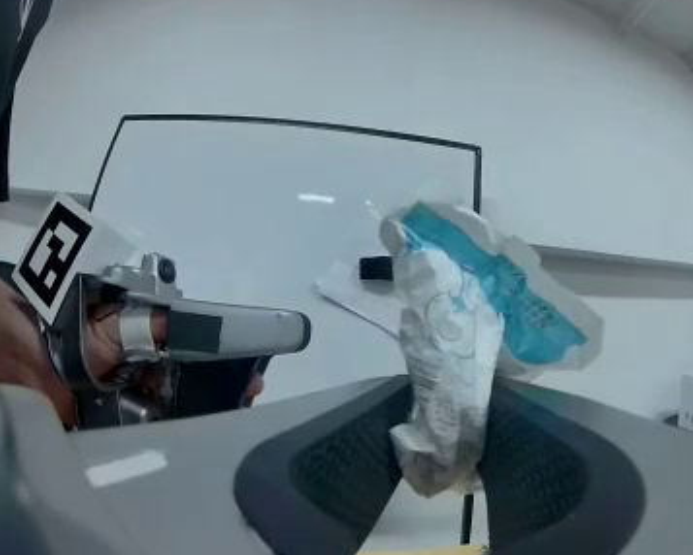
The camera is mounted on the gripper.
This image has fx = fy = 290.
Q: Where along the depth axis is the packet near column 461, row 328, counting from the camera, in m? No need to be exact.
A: 0.09 metres
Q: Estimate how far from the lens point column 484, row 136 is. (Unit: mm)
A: 917 millimetres
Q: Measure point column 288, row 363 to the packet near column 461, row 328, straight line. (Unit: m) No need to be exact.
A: 0.70 metres
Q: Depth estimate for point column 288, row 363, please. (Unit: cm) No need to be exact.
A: 74 centimetres
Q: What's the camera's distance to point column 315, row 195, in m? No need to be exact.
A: 0.77 metres
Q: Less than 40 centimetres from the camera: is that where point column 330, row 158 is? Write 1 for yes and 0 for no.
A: 0
